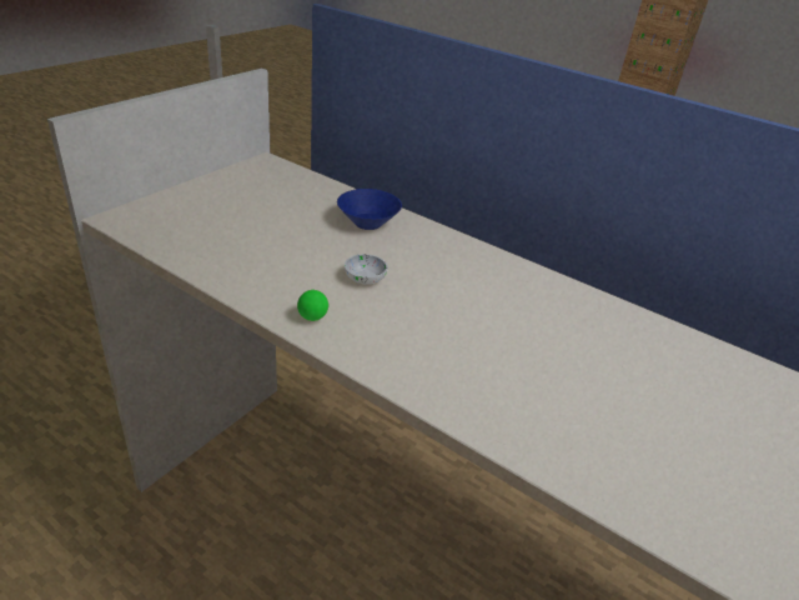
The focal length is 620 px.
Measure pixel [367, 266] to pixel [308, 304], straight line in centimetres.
21.9

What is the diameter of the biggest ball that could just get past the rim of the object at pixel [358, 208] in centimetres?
14.5

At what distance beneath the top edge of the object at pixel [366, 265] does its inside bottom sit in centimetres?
2.7

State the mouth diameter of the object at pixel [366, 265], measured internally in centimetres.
8.0

